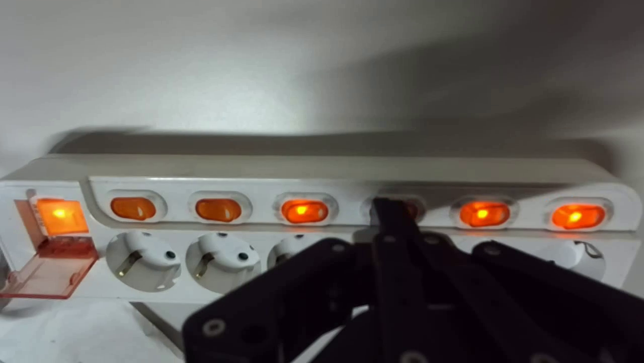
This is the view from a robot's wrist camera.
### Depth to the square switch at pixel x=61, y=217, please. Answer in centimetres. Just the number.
19

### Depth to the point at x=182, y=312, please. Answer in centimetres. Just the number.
25

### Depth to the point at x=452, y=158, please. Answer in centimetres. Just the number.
19

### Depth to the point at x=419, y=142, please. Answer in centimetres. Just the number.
20

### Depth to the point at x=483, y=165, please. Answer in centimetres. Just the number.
18

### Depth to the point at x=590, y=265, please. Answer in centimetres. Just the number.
18

